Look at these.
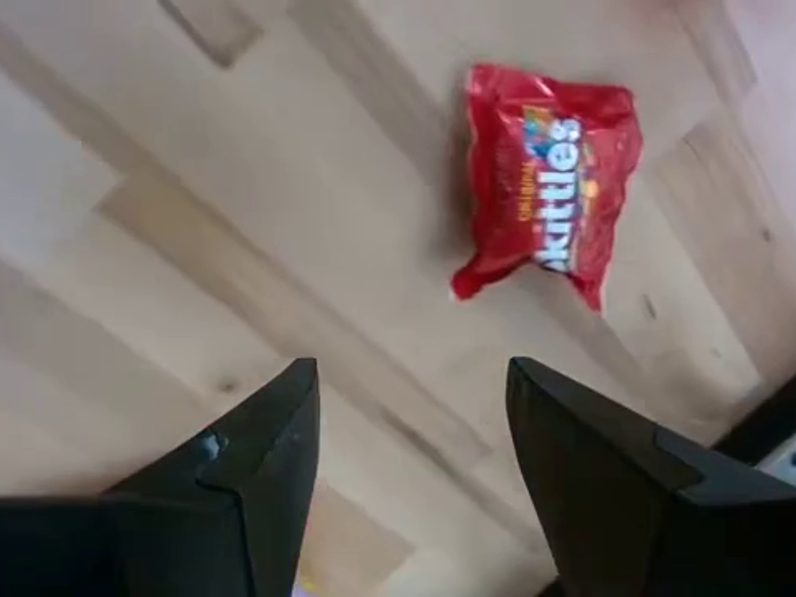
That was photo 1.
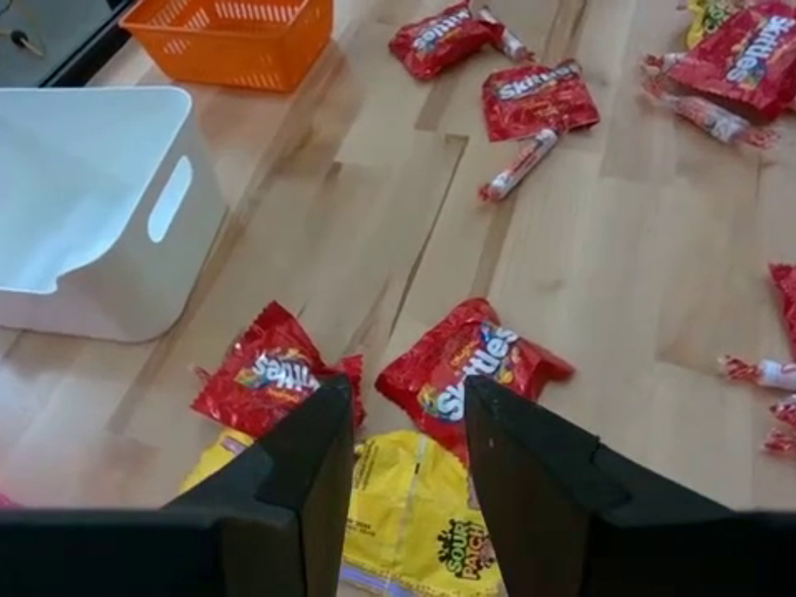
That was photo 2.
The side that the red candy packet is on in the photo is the left.
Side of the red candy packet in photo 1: right.
